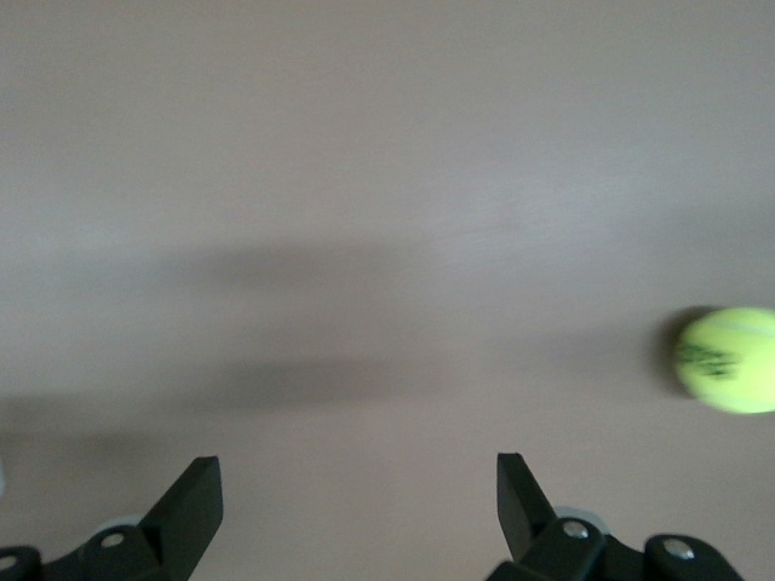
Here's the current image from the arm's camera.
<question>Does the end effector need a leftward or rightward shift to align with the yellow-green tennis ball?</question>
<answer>Right</answer>
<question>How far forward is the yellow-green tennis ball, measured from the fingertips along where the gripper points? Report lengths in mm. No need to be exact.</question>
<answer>128 mm</answer>
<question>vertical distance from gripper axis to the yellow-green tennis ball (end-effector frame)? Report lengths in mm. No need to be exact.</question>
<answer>Up by 4 mm</answer>
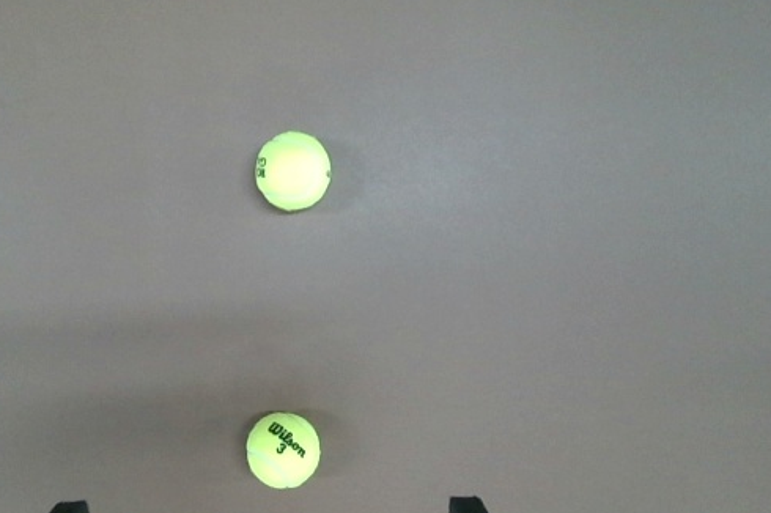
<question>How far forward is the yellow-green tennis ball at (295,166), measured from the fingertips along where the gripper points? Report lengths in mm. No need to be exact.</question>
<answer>369 mm</answer>
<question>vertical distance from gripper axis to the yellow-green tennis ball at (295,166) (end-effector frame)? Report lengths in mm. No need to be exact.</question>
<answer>Up by 121 mm</answer>
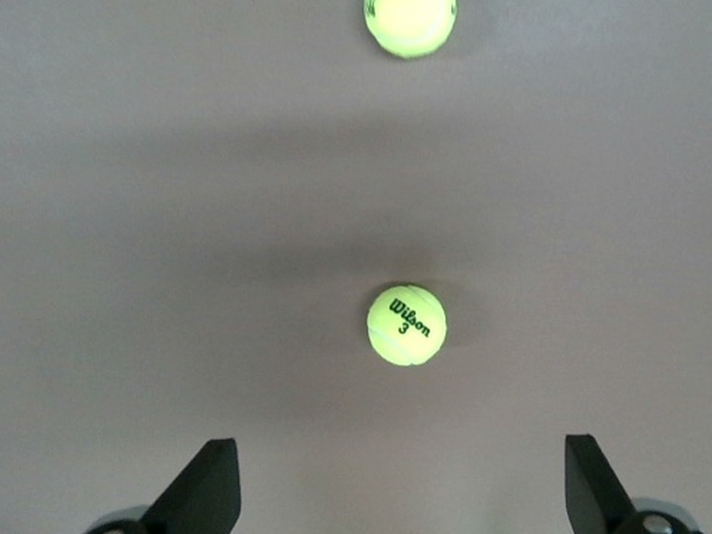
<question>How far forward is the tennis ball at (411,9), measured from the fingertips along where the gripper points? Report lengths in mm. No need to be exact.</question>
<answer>237 mm</answer>
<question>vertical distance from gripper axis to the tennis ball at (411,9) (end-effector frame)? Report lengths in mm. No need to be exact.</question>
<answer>Up by 194 mm</answer>
